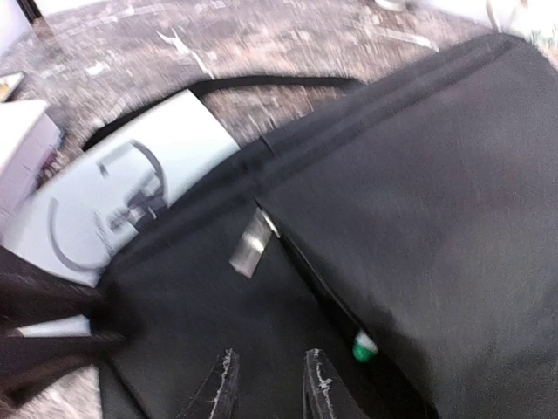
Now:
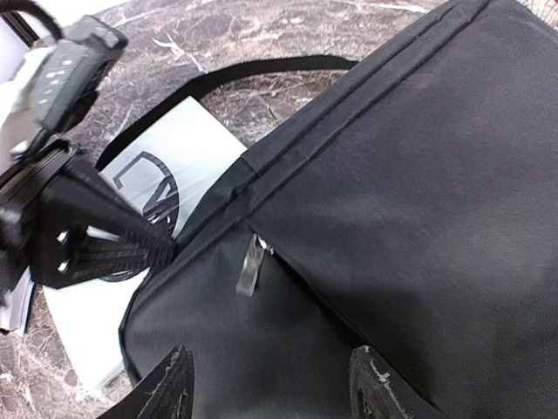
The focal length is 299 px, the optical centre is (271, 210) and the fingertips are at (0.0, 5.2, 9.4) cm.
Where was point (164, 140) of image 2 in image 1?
[157, 131]
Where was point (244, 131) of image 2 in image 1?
[241, 134]
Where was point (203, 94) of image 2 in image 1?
[203, 93]
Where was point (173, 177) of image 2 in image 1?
[161, 169]
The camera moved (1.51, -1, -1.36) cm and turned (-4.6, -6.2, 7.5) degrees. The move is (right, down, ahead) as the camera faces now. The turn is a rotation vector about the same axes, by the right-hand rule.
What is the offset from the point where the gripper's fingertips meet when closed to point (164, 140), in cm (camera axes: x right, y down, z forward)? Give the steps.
In image 1: (157, 131)
Lens distortion: small
Corrected for the turn = (157, 131) rotated by (4.6, 6.2, -7.5) degrees = (180, 122)
Disparity in y = 122 - 140 = -18 px
Pixels from centre = 122 - 210 = -88 px
Depth = (focal length · move down - pixels from centre · move ahead) / disparity = (299 · (-1) - (-88) · (-1.36)) / (-18) = (-299 - 119.68) / (-18) = -418.68 / (-18) = 23.3 cm
Right of the camera ≈ -8.9 cm
Down from the camera ≈ -5.8 cm
Offset = (right, down, depth) - fingertips = (-8.9, -5.8, 23.3) - (0.0, 5.2, 9.4) = (-8.9, -11.0, 13.9) cm
Between the fingers? no
